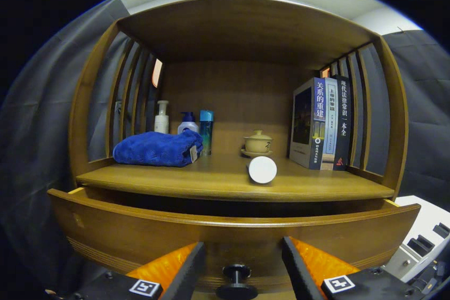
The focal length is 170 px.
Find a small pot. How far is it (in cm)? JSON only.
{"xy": [257, 142], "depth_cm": 48.9}
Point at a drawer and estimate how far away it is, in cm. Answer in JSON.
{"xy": [122, 235], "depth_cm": 15.0}
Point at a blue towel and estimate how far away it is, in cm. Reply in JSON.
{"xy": [155, 149], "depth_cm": 31.2}
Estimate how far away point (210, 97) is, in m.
0.533
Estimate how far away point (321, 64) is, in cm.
43.6
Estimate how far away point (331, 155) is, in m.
0.379
